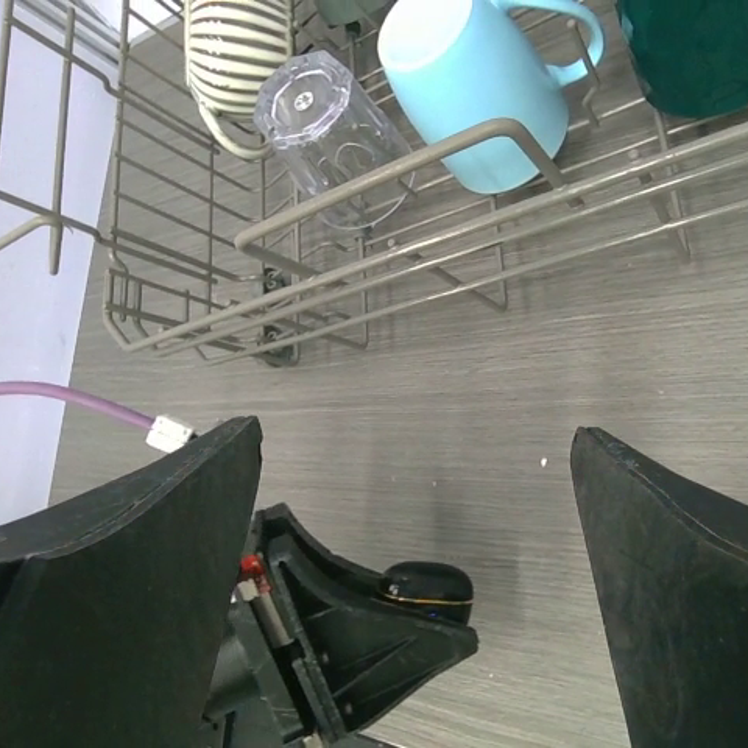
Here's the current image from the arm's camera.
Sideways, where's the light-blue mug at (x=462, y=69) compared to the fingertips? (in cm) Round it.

2 cm right, roughly.

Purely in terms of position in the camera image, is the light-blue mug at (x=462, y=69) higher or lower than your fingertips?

In the camera image, the light-blue mug at (x=462, y=69) appears higher than the fingertips.

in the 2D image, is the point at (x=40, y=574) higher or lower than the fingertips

In the 2D image, the point at (x=40, y=574) appears lower than the fingertips.

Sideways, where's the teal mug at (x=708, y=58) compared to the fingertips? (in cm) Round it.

14 cm right, roughly.

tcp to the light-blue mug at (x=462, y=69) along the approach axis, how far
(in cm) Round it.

About 23 cm.

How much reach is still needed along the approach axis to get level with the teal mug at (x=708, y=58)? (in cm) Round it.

22 cm along the approach axis.

